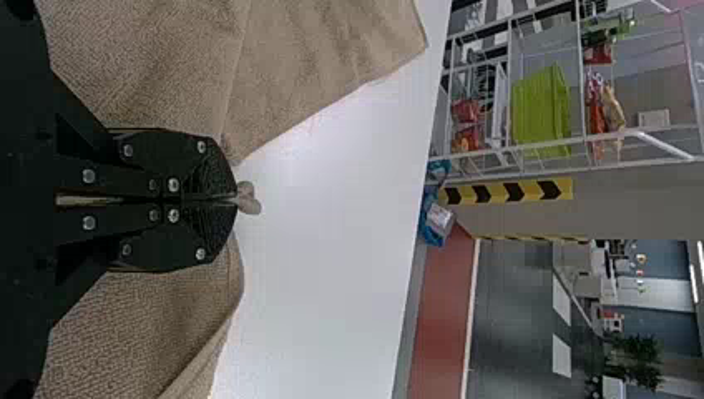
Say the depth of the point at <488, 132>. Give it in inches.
78.8 inches
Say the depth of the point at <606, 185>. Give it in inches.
72.7 inches
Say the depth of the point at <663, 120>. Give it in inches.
70.6 inches
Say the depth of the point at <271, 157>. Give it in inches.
11.5 inches
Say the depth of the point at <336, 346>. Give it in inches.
13.3 inches
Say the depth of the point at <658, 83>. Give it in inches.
74.3 inches
